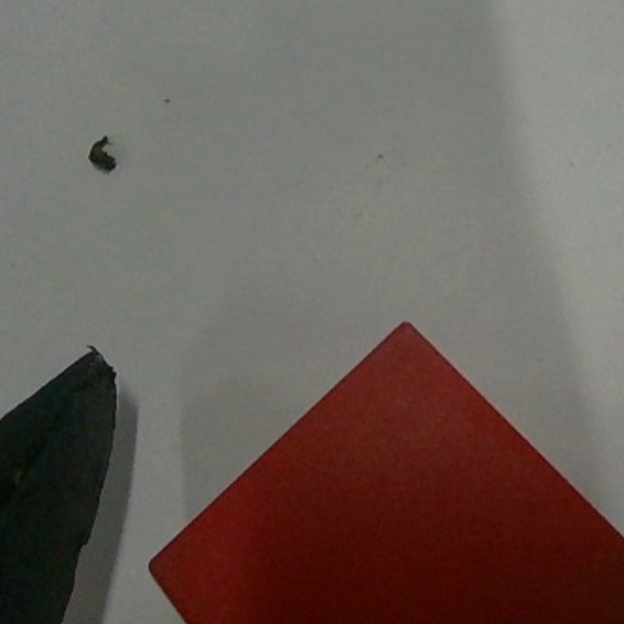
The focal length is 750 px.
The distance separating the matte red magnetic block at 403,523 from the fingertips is 2.3cm.
